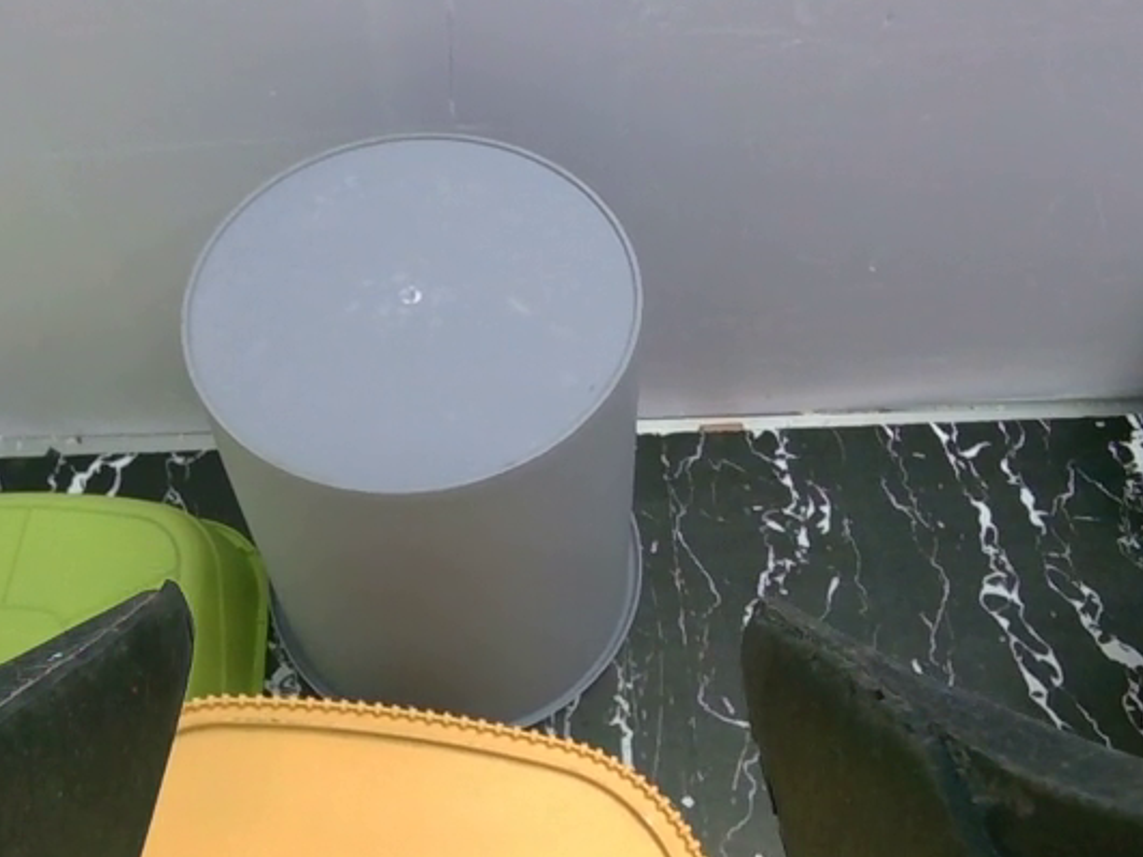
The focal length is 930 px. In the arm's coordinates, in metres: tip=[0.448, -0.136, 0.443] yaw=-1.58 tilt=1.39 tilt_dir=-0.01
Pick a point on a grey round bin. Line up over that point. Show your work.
Grey round bin: pixel (412, 315)
Spot straight below the gripper: (481, 796)
Offset right in the image ≈ -0.029 m
Offset up in the image ≈ 0.199 m
Image right, in the arm's axes = (cos(yaw), sin(yaw)) = (cos(-1.58), sin(-1.58)) = (-0.009, -1.000)
Image up, in the arm's axes = (-sin(yaw), cos(yaw)) = (1.000, -0.009)
Move = offset right × image right + offset up × image up = -0.029 × (-0.009, -1.000) + 0.199 × (1.000, -0.009) = (0.199, 0.027) m
New position = tip + move = (0.448, -0.136) + (0.199, 0.027) = (0.647, -0.109) m
Distance to move = √(0.199² + 0.027²) = 0.201 m
Lined up before moving (within 0.02 m)? 0.201 ≥ 0.02, so no
